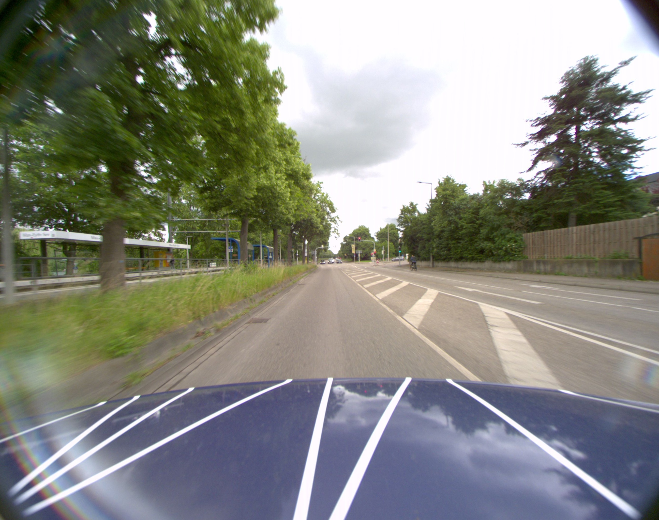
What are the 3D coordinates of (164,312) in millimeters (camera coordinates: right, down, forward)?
(-3444, 1039, 4790)

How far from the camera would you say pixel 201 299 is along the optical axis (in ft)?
18.3

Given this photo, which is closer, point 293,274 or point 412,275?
point 293,274

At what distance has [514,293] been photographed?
10030 mm

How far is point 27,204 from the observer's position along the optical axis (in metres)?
16.1

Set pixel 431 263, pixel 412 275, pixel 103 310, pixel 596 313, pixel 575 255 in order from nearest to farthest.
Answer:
pixel 103 310 → pixel 596 313 → pixel 575 255 → pixel 412 275 → pixel 431 263

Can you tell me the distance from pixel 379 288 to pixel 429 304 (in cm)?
500

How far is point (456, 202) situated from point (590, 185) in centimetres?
1331

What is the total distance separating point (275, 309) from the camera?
27.3ft

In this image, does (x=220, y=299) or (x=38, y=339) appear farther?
(x=220, y=299)

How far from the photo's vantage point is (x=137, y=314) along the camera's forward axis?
414 centimetres

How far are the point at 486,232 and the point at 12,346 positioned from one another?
2277 cm

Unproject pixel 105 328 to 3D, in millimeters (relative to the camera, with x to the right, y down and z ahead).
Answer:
(-3888, 1145, 3991)

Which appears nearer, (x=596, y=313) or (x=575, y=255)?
(x=596, y=313)

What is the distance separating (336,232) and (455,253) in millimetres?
17315

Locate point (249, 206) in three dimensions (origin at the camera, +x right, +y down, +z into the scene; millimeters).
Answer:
(-3573, -2463, 10195)

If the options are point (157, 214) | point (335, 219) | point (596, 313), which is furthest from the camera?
point (335, 219)

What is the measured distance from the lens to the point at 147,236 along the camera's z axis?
418cm

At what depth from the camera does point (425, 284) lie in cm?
1421

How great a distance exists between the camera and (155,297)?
5606mm

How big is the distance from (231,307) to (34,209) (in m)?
20.4

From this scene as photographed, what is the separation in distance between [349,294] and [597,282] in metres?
11.9

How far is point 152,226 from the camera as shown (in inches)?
169
